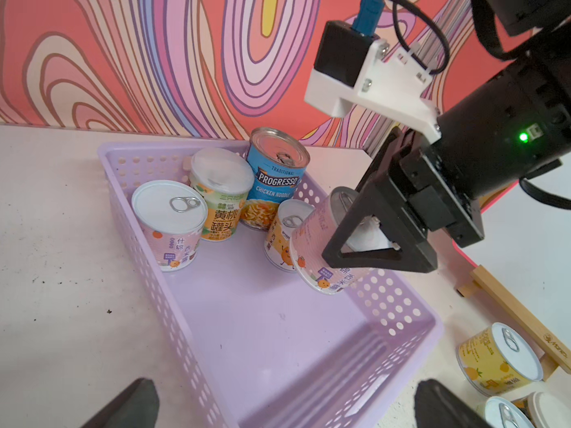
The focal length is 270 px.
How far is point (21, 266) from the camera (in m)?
0.26
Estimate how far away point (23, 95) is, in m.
0.37
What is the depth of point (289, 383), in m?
0.28
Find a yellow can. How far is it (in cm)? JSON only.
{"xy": [497, 358], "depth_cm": 35.2}
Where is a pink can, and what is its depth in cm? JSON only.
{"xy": [170, 207], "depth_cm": 28.7}
